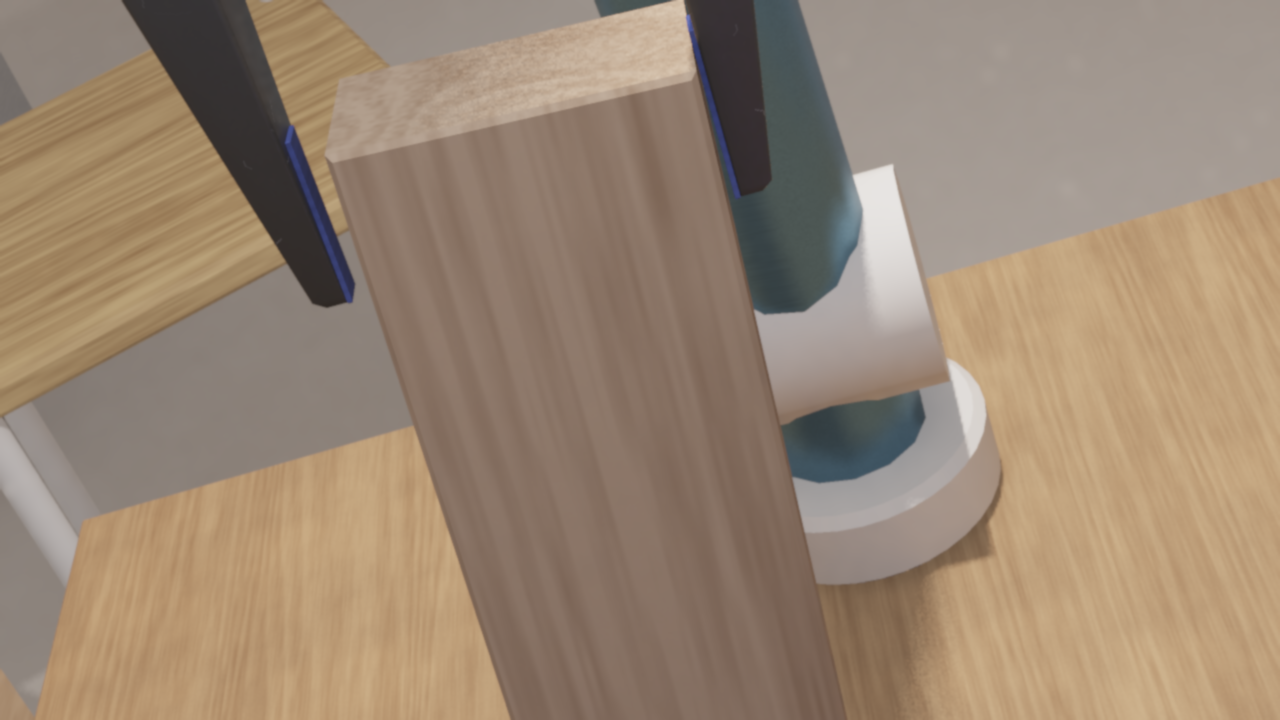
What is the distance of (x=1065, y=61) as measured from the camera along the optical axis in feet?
7.560

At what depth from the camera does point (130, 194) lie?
1.705 m

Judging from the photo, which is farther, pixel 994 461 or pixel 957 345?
pixel 957 345

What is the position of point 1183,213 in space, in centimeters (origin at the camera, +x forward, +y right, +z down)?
(91.7, 23.2, -6.2)

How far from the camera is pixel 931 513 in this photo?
2.575ft

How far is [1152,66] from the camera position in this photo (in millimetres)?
2245

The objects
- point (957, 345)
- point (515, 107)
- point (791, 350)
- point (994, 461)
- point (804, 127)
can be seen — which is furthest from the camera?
point (957, 345)

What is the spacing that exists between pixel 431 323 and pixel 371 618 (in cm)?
56.1

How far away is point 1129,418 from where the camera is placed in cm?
82.7

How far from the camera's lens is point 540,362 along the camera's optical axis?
334 mm

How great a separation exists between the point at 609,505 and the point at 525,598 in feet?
0.075

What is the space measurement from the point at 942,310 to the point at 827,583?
0.166 meters

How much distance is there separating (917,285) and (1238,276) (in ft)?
0.656

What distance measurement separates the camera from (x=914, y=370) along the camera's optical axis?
0.757m

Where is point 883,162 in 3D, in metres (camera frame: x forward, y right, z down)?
(2.261, 0.256, -0.208)

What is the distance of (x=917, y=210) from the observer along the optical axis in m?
2.173

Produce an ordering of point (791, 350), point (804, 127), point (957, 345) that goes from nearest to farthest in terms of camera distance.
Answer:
point (804, 127) < point (791, 350) < point (957, 345)

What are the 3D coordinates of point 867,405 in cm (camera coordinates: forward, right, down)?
(77.8, 8.2, 1.6)

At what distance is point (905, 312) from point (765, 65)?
0.113 m

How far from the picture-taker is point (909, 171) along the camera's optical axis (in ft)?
7.324

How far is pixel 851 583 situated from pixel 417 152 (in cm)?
50.8

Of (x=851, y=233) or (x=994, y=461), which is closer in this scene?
(x=851, y=233)

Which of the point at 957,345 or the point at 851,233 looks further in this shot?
the point at 957,345
